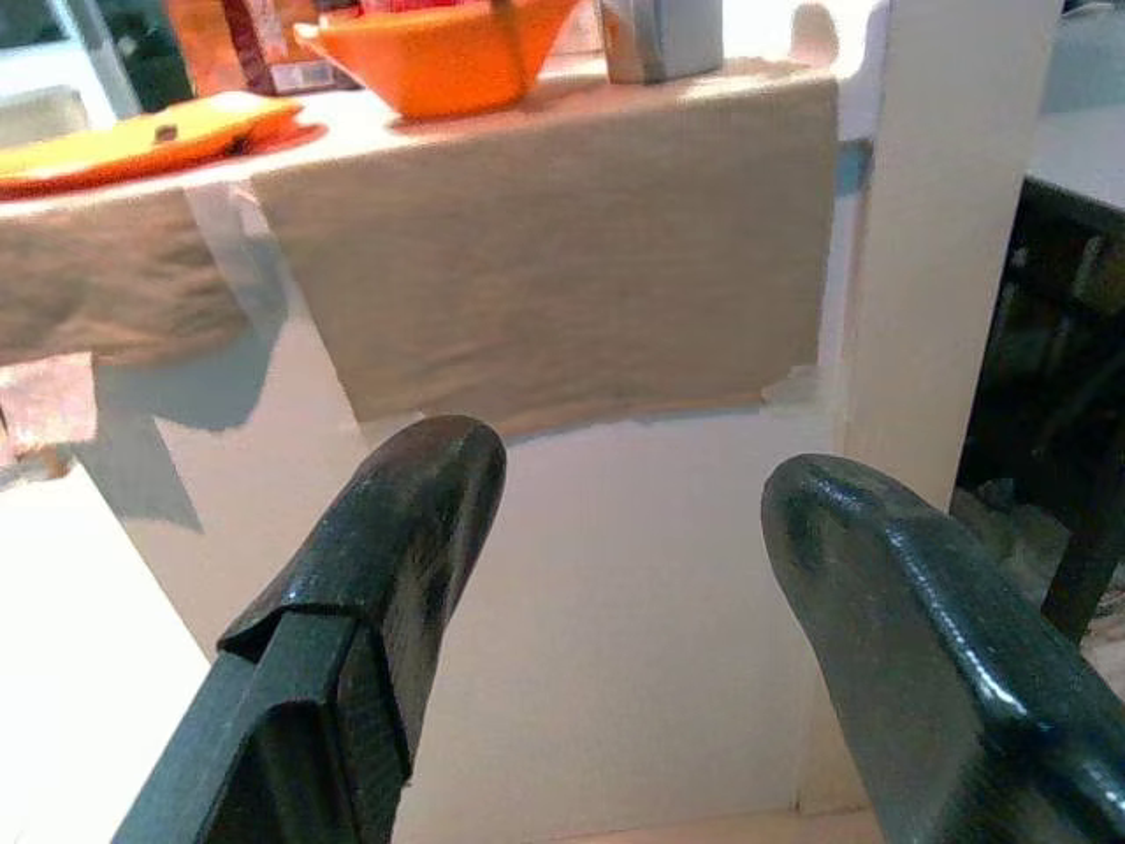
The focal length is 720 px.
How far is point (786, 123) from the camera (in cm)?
40.4
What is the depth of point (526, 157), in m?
0.408
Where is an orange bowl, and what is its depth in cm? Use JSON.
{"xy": [450, 60], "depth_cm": 43.1}
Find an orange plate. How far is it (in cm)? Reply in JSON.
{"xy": [41, 171], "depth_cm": 45.0}
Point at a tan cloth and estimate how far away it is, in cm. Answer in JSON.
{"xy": [575, 271], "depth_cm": 44.5}
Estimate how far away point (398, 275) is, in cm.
44.1
